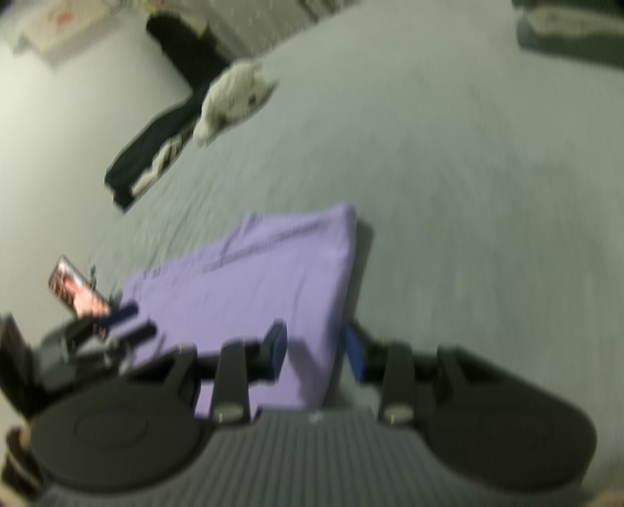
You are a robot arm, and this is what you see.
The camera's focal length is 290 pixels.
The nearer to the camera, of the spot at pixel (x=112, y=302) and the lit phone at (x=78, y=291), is the lit phone at (x=78, y=291).
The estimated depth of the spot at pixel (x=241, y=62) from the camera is 0.551 meters.
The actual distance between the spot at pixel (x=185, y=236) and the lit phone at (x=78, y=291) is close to 0.257 meters.
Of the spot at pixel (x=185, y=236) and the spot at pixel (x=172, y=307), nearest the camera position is the spot at pixel (x=172, y=307).
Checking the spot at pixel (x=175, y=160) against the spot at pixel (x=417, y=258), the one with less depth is the spot at pixel (x=417, y=258).
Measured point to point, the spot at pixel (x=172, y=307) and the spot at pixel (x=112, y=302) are 0.329 meters apart.
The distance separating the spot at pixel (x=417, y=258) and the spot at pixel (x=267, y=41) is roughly 2.612 meters.
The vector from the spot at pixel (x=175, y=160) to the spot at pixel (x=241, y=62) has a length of 0.428 meters.
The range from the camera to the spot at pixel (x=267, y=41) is 1.949 meters.
